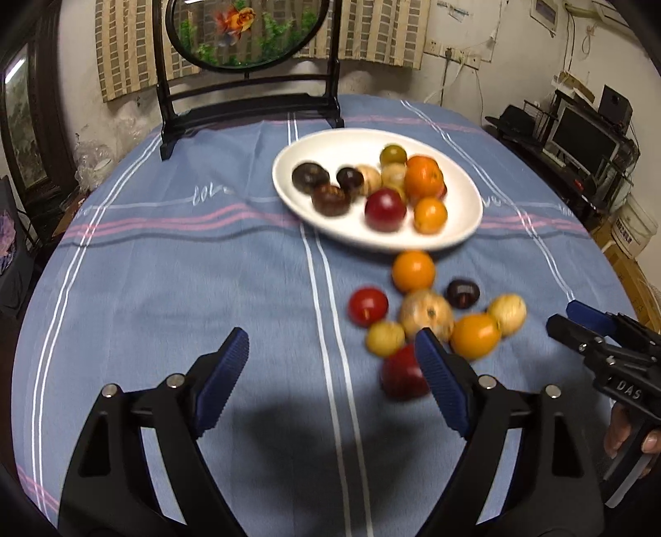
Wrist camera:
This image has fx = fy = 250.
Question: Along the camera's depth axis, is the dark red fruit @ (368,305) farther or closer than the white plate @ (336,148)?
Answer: closer

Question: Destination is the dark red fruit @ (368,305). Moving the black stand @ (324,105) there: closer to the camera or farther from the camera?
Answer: closer

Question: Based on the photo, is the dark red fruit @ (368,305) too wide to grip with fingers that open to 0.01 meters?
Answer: Yes.

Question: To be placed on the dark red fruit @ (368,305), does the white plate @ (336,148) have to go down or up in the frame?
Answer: down

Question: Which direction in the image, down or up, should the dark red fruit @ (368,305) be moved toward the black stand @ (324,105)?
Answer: up

